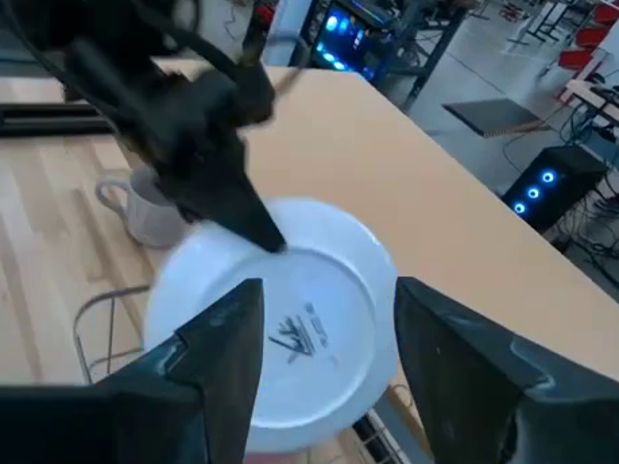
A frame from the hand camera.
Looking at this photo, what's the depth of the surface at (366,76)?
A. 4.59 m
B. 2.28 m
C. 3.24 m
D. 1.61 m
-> C
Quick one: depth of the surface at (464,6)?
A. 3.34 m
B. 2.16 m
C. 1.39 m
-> A
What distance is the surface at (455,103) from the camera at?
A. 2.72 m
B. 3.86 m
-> B
